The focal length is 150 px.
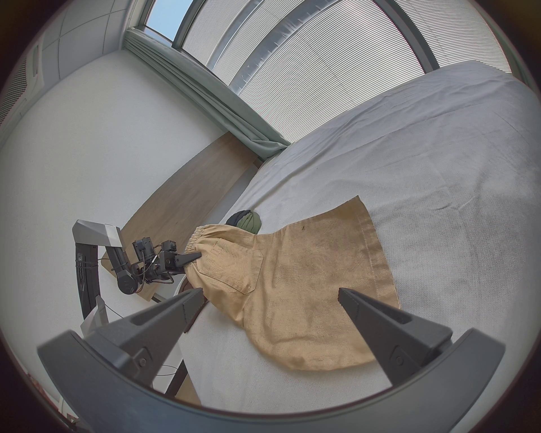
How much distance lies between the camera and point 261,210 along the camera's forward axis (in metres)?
0.606

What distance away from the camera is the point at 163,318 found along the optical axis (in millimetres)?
48

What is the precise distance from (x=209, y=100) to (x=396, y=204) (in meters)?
1.477

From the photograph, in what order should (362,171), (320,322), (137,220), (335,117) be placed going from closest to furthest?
(320,322) → (362,171) → (137,220) → (335,117)

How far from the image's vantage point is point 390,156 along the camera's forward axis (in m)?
0.258

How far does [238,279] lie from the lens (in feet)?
0.984

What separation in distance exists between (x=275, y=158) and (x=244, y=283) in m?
1.057

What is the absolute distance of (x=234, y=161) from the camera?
1.236 m

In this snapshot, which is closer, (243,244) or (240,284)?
(240,284)

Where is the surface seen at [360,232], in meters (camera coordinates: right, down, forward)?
(0.141, 0.025, 0.206)

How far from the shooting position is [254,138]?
1.187 meters

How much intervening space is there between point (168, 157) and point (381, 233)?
129.0cm

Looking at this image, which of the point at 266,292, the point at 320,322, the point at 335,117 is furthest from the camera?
the point at 335,117

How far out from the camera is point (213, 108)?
106.2 cm

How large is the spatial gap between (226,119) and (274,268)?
4.385ft

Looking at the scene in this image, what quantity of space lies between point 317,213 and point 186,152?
116.1 cm

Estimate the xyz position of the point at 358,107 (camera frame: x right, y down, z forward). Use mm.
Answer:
(521, -638, 646)

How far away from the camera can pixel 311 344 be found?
146 mm

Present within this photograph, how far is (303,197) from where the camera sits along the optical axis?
0.427m

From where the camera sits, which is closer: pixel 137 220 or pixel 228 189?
pixel 137 220

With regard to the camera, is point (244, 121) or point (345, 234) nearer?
point (345, 234)

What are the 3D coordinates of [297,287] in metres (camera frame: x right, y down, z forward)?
(0.047, 0.123, 0.237)

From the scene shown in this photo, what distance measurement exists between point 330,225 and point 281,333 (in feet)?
0.658
